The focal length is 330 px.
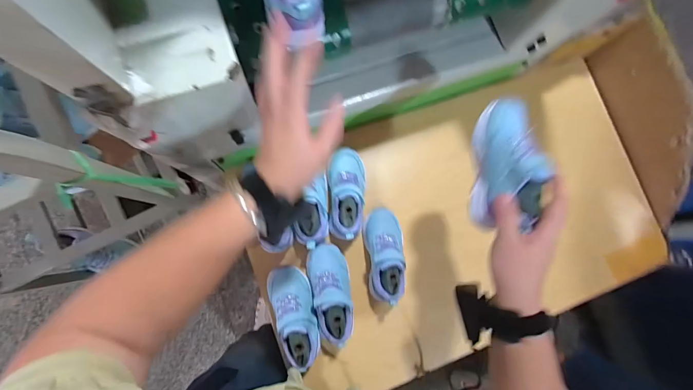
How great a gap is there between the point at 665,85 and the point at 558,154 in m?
0.218

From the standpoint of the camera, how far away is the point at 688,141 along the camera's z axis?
24.09 inches

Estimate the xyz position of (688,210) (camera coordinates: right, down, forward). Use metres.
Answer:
(1.453, 0.064, 1.384)

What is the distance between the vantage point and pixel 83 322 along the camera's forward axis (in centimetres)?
26.5

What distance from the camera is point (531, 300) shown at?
1.209ft

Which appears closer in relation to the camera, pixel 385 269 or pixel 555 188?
pixel 555 188

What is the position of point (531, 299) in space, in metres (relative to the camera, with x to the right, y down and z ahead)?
(0.210, 0.119, 0.369)

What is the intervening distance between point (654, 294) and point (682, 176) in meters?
0.734

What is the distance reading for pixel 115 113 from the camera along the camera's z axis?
304 mm

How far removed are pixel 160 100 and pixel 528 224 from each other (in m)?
0.420

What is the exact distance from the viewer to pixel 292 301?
1.751 feet

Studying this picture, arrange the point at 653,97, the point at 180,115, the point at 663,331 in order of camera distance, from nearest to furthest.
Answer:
1. the point at 180,115
2. the point at 653,97
3. the point at 663,331

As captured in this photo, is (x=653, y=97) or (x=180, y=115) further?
(x=653, y=97)

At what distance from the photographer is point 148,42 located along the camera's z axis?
32.0cm

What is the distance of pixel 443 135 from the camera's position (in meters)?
0.637

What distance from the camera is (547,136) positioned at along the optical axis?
0.724m

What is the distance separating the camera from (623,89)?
716 millimetres

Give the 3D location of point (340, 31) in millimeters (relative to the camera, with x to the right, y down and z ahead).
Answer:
(-8, -204, 405)

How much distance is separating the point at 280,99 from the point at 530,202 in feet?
1.018

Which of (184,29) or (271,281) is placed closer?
(184,29)

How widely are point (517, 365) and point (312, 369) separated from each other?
34.6 cm

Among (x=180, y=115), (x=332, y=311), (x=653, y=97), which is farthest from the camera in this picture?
(x=653, y=97)

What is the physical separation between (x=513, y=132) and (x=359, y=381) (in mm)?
478
